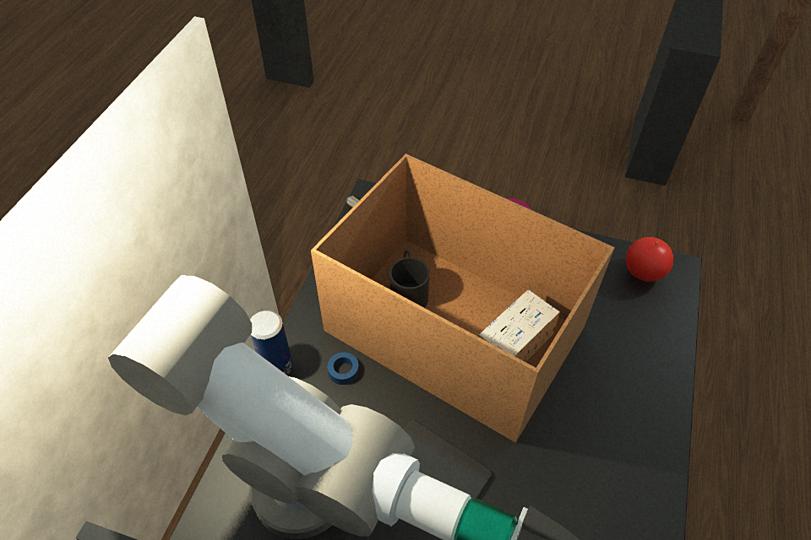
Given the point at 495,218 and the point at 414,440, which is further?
the point at 495,218

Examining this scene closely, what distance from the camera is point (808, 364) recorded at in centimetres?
191.3

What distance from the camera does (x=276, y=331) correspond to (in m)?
1.02

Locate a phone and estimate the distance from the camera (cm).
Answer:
[447, 461], 102.7 cm

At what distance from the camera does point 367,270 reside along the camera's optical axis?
1.22m

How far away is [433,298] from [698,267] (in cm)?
51.1

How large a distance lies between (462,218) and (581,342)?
11.86 inches

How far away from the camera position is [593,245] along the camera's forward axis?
3.388 ft

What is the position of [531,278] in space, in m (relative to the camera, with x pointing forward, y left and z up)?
(1.173, -0.221, -0.015)

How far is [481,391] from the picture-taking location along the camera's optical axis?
100.7 cm

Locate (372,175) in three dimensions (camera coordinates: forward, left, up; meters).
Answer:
(2.387, 0.116, 0.338)

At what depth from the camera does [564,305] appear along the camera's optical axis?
1.17 metres

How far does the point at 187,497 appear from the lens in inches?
65.65

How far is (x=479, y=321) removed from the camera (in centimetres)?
119.5

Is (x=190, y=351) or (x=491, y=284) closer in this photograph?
(x=190, y=351)

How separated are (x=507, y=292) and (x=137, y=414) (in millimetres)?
783

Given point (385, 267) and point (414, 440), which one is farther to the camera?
point (385, 267)

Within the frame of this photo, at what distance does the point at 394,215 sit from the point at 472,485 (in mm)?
484

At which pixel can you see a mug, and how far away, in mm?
(410, 277), 1226 mm
